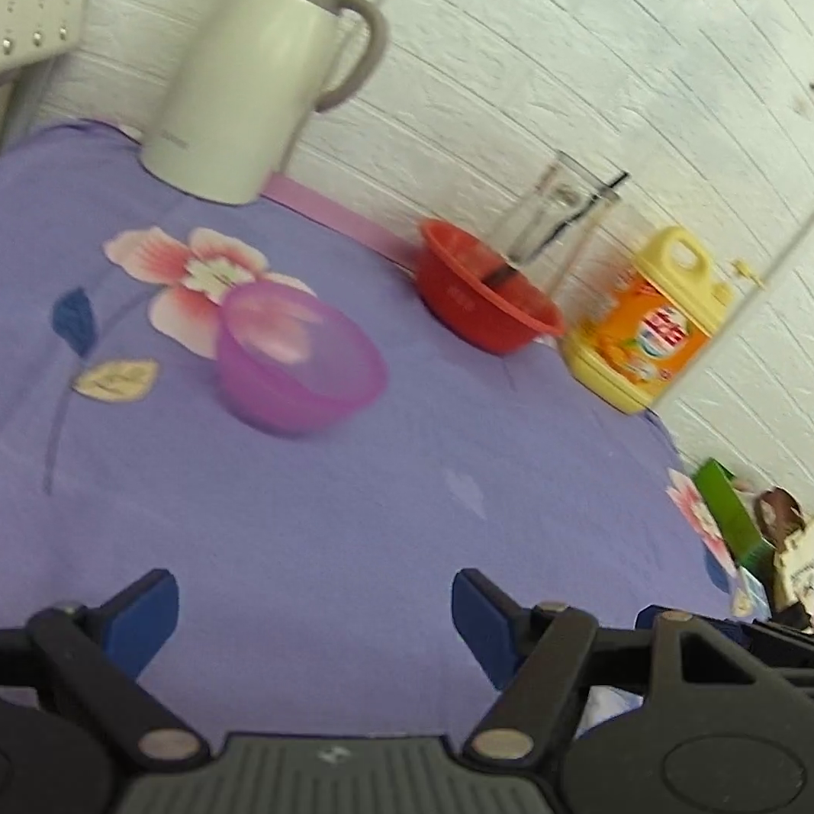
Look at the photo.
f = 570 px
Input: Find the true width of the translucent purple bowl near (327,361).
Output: 9.3 centimetres
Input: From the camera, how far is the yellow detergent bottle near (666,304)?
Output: 58.6 centimetres
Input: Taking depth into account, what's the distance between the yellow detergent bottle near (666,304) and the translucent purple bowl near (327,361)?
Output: 47.0 centimetres
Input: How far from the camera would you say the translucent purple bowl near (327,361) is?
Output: 35.9 centimetres
